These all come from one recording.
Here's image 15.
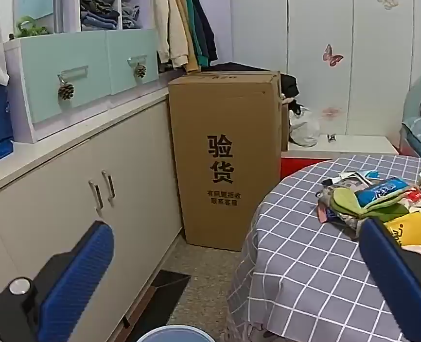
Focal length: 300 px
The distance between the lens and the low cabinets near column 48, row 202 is 68.2 centimeters.
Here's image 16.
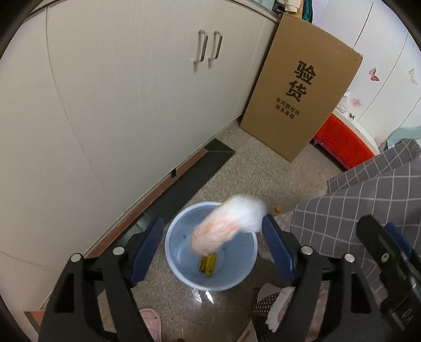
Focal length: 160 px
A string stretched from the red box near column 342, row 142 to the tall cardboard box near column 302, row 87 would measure 66.6 centimeters.
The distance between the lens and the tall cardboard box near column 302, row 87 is 64.5 centimeters.
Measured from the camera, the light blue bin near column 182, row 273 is 34.2 centimeters away.
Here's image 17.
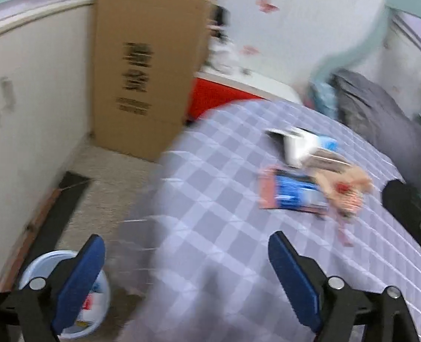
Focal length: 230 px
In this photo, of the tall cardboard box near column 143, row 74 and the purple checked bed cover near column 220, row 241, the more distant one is the tall cardboard box.
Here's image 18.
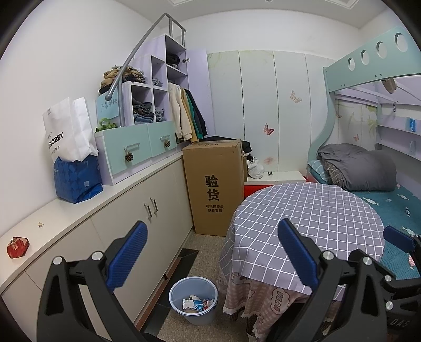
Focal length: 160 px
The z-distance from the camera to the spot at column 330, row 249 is 30.5 centimeters.
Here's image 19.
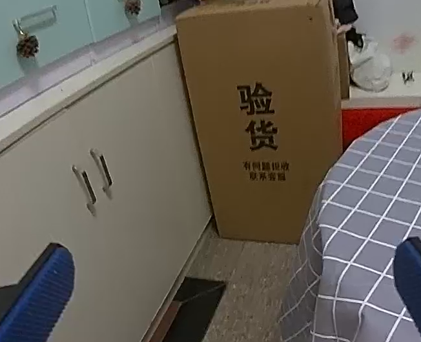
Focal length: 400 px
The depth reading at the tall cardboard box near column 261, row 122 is 120.0 centimeters.
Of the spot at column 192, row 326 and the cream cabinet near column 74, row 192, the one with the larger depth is the spot at column 192, row 326.
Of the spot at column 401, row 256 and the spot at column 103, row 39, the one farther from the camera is the spot at column 103, row 39.
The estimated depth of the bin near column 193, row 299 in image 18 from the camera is 74.0 centimeters.
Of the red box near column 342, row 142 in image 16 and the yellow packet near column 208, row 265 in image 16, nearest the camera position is the yellow packet.
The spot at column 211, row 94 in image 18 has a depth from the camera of 171.4 centimeters.
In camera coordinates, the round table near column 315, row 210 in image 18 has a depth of 48.3 centimeters.
